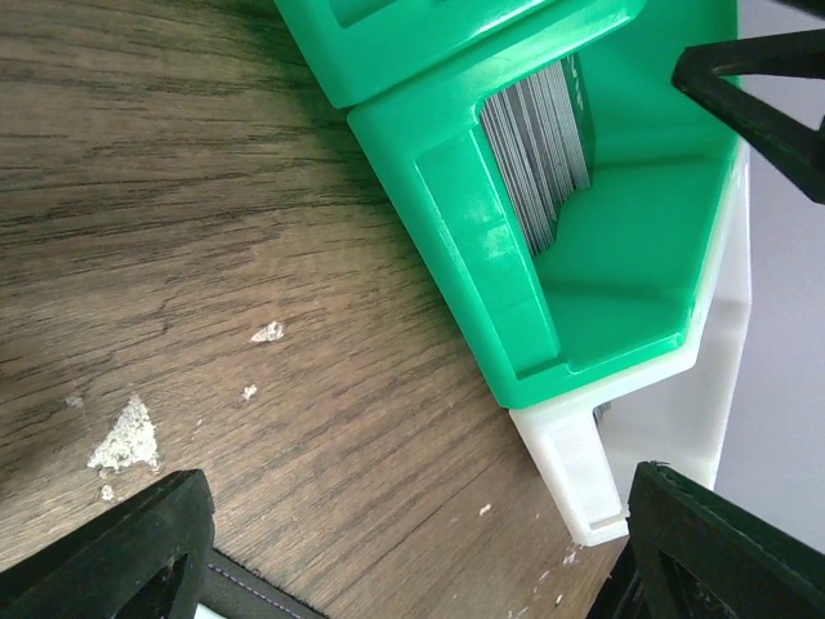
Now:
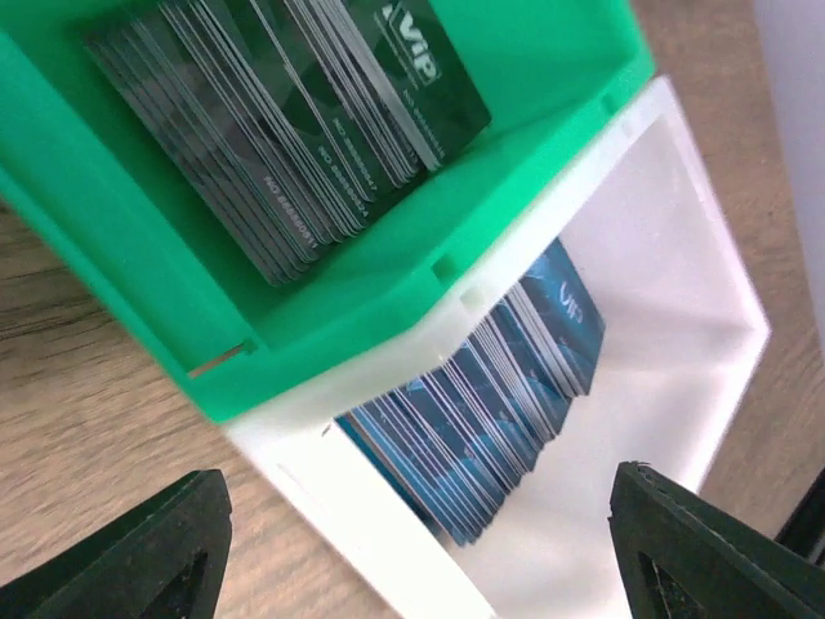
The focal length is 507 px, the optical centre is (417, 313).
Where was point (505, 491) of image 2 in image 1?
hidden
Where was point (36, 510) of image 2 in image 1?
[348, 355]
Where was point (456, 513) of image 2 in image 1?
hidden
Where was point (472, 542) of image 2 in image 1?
hidden
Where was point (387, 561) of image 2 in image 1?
[575, 425]
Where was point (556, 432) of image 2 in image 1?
hidden
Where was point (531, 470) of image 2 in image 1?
hidden
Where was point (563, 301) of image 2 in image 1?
hidden
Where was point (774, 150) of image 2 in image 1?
hidden
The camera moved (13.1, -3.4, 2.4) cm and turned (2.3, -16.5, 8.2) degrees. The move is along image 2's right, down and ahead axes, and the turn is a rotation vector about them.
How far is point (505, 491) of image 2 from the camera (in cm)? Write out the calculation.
In image 1: hidden, so can't triangulate
Estimated depth ≈ 20.4 cm
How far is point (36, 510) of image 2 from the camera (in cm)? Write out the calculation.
In image 1: (348, 355)
Lens distortion: small
Without the rotation = (348, 355) rotated by (-2.3, 16.5, -8.2) degrees = (503, 375)
Shift in x = 503 - 36 = 467 px
Pixels from centre = 503 - 417 = 86 px
Depth = (focal length × move right - pixels from centre × move ahead) / shift = (507 × 13.1 - 86 × 2.4) / 467 = (6641.7 - 206.4) / 467 = 6435.3 / 467 = 13.8 cm
